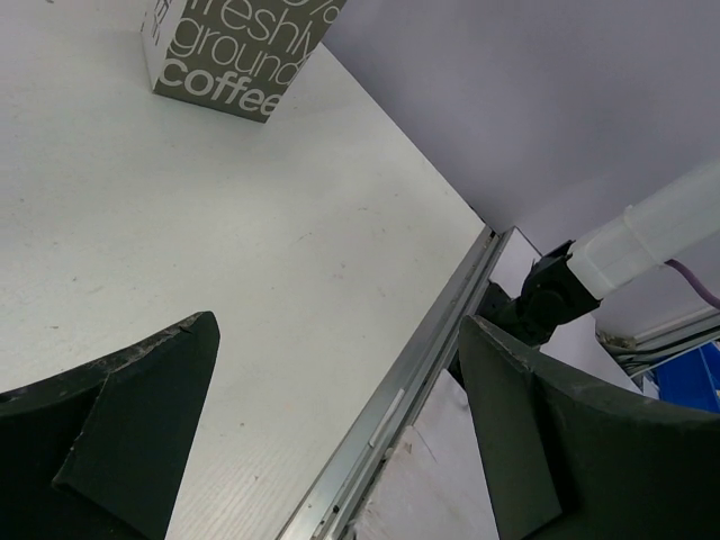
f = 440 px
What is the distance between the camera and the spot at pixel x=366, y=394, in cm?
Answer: 40 centimeters
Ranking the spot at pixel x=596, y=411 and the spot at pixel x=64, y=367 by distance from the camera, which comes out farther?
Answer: The spot at pixel x=64, y=367
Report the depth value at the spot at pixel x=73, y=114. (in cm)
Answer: 37 centimeters
